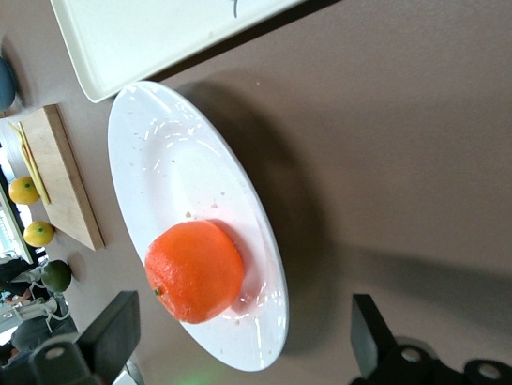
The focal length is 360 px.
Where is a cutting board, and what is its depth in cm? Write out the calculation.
Location: (70, 215)
Opposite edges: (34, 110), (79, 241)
Size in pixels = sqrt((79 - 34)**2 + (241 - 110)**2) = 139 px
Actual size ~ 23.7 cm
Depth = focal length * actual size / size in pixels = 360 * 23.7 / 139 = 61.4 cm
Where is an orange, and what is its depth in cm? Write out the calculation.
Location: (193, 264)
Opposite edges: (170, 228), (220, 312)
Size in pixels = sqrt((220 - 170)**2 + (312 - 228)**2) = 98 px
Actual size ~ 7.1 cm
Depth = focal length * actual size / size in pixels = 360 * 7.1 / 98 = 26.1 cm
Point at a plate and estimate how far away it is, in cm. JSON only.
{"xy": [177, 173], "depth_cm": 30.8}
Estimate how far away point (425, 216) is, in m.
0.158
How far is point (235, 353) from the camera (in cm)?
27.6
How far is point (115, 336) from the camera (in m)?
0.127
